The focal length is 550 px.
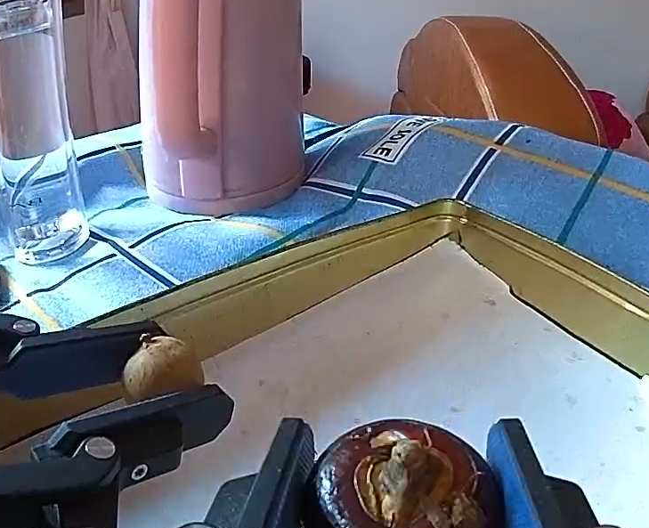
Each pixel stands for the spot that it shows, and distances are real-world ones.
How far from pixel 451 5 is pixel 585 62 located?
0.67 metres

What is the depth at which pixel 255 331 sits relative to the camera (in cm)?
26.3

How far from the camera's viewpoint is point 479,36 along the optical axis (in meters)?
1.25

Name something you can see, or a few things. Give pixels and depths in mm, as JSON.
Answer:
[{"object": "mangosteen", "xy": [401, 513], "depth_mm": 88}, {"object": "tray", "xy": [613, 295], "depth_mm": 239}, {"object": "tan fruit", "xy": [159, 363], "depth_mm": 146}]

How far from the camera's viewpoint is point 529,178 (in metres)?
0.35

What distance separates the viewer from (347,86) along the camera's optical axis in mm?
2367

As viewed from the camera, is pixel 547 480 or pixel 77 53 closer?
pixel 547 480

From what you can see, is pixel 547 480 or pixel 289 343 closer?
pixel 547 480

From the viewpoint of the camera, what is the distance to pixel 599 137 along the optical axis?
1068 millimetres

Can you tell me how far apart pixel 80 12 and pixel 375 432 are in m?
2.30

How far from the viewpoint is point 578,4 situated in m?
2.06

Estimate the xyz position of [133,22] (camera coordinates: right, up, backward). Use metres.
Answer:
(-0.883, 1.077, -2.184)

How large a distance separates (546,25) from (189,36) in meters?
2.31

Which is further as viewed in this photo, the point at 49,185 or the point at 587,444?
the point at 49,185

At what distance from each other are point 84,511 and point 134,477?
22mm

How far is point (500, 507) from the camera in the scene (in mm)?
92

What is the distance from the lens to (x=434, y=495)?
0.09 m

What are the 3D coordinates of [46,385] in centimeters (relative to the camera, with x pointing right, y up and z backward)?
(-8.1, -3.3, -14.0)
